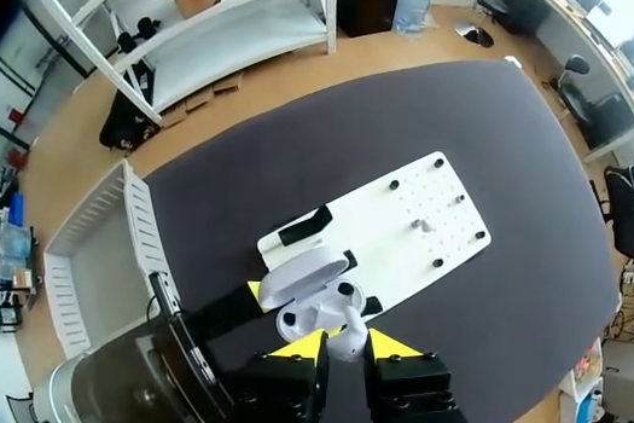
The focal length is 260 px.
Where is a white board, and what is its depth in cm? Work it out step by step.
Pixel: (373, 219)
Opposite edges: (348, 194), (404, 298)
Size in pixels = √((404 - 348)² + (298 - 194)²) = 118 px
Physical size ≈ 15.6 cm
Depth = focal length · physical size / size in pixels = 260 · 15.6 / 118 = 34.4 cm
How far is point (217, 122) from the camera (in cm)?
113.5
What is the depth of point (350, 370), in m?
0.311
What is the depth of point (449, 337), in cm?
32.5
